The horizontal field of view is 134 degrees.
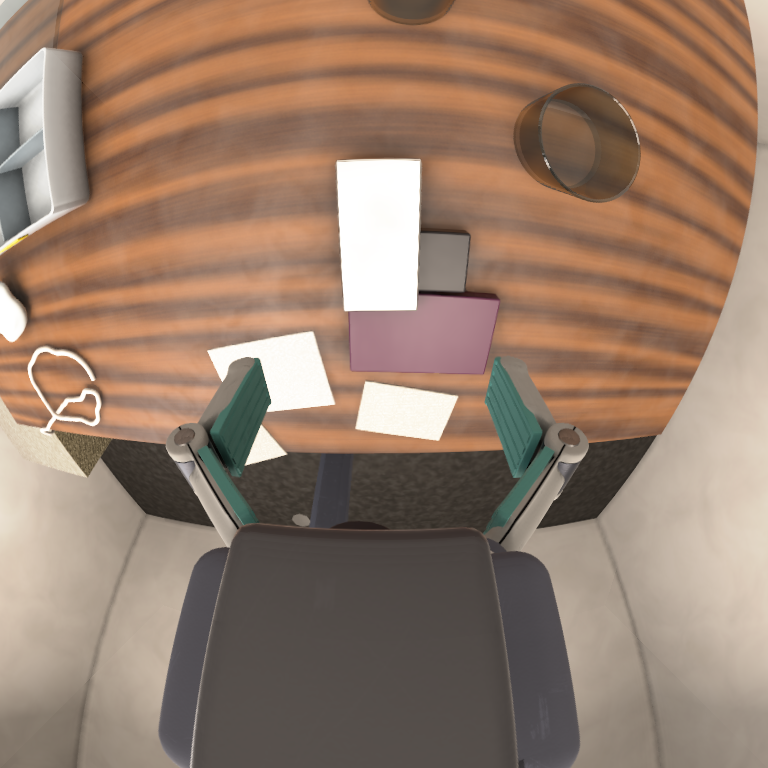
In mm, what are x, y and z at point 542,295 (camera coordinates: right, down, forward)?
(147, -82, 272)

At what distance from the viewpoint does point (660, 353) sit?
305 mm

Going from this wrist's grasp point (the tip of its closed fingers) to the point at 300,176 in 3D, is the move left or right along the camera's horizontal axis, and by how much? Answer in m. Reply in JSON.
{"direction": "left", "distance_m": 0.062}

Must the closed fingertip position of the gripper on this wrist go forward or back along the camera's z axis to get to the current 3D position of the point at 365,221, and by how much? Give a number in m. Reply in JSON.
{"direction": "forward", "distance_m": 0.078}

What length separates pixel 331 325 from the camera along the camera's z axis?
294 millimetres

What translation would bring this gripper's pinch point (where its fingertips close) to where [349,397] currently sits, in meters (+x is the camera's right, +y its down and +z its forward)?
(-0.034, 0.016, 0.209)

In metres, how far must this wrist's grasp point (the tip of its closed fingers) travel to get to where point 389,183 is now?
0.150

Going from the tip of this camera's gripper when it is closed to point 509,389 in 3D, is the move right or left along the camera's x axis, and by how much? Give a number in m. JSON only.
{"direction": "right", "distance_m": 0.049}

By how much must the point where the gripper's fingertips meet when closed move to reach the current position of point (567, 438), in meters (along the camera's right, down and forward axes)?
(0.060, 0.019, -0.047)

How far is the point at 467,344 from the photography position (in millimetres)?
288

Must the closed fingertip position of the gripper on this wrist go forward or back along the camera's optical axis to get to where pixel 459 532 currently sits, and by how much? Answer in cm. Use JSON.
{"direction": "back", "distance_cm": 10.2}

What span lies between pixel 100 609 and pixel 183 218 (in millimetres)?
2701

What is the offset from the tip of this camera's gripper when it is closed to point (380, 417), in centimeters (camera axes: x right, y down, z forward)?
(-0.1, 3.9, 22.2)

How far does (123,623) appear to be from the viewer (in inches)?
51.35

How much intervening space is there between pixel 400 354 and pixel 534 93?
0.260 meters

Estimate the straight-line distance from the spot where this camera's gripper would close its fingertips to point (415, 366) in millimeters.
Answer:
170

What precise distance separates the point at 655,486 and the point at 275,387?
2.193 metres

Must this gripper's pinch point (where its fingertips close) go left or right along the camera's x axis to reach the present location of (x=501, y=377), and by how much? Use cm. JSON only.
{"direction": "right", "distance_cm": 4.8}

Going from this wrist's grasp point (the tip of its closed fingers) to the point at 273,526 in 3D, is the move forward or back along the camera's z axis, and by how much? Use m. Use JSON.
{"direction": "back", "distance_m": 0.101}

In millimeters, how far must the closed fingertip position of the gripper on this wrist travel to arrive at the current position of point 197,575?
102
